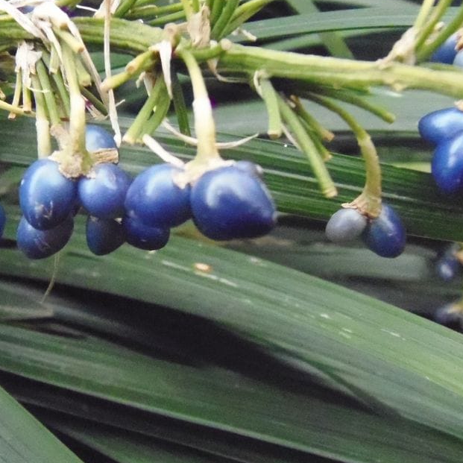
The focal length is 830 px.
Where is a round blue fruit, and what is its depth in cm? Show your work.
Pixel: (232, 204)
Opposite edges: (191, 194), (275, 217)
Size in pixels = √((275 - 191)² + (217 - 194)²) = 87 px
Real size ≈ 1.0 cm
Distance = focal length × real size / size in pixels = 830 × 1.0 / 87 = 9.5 cm
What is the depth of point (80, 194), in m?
0.111
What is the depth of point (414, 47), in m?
0.100
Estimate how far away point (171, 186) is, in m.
0.100
